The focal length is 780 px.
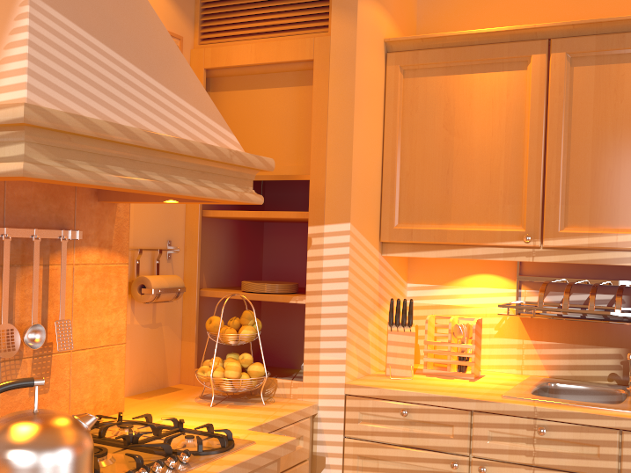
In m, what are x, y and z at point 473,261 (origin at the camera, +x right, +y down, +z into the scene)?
(0.63, 0.10, 3.12)

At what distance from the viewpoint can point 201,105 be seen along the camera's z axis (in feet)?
6.88

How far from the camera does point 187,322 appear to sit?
118 inches

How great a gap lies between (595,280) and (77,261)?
184 centimetres

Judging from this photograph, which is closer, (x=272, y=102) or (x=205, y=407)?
(x=205, y=407)

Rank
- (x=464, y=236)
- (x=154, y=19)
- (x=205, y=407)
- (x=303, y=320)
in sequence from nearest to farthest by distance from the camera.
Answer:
(x=154, y=19) → (x=205, y=407) → (x=464, y=236) → (x=303, y=320)

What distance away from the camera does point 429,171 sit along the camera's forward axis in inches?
113

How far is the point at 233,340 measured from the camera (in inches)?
106

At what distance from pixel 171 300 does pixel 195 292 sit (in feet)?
0.67

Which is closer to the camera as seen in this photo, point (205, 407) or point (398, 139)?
point (205, 407)

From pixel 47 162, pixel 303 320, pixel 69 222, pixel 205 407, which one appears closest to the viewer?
pixel 47 162

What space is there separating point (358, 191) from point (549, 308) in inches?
30.6

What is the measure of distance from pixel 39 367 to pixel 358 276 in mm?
1130

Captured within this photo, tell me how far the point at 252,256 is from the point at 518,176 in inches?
50.2

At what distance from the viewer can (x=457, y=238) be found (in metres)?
2.81

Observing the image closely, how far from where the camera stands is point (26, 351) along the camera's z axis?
2137 millimetres

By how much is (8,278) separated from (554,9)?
2.20 meters

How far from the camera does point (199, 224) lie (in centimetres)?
300

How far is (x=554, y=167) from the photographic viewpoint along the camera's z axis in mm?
2663

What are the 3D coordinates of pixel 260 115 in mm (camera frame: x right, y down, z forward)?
(-209, -456, 2960)

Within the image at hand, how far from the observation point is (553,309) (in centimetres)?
269

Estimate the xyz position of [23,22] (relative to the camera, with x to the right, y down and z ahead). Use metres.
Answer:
(-0.60, -0.44, 1.62)

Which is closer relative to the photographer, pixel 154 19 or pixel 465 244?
pixel 154 19
